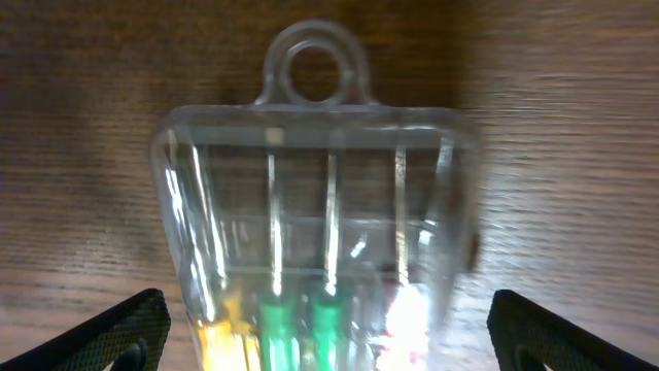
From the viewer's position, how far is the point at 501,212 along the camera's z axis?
3.76 inches

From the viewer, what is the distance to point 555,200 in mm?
93

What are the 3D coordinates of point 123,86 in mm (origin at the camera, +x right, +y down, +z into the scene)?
(-51, -25, 83)

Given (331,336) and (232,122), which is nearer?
(232,122)

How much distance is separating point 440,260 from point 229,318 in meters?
0.07

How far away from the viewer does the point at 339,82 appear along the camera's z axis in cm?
8.1

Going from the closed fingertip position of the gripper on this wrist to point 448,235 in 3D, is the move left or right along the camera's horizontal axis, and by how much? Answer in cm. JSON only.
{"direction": "right", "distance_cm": 3.6}

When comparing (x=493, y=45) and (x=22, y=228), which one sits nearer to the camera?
(x=493, y=45)

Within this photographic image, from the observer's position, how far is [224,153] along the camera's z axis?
0.09m

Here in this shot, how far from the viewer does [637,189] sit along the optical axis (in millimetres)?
91

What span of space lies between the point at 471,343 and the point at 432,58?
3.95 inches

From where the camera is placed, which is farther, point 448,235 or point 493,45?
point 448,235

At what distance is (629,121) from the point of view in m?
0.08

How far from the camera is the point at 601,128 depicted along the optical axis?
0.275ft

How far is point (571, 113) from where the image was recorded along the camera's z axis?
0.08 metres

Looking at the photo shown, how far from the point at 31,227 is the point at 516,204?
0.483 ft

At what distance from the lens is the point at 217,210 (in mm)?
96

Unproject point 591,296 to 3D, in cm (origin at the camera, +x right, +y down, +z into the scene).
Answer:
(8.7, 3.7, 10.8)

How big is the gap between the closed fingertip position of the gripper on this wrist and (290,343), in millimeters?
22

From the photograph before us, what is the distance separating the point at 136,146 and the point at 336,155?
0.179 feet

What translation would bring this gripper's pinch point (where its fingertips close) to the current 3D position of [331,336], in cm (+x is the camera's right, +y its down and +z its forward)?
(0.2, 1.4, 1.2)

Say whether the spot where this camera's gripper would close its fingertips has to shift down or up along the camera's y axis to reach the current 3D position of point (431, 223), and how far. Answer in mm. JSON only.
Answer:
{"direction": "up", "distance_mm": 24}

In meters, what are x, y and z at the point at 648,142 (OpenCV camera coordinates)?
(0.083, -0.011, 0.085)

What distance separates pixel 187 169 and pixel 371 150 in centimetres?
5.0

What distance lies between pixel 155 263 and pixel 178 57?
0.07m
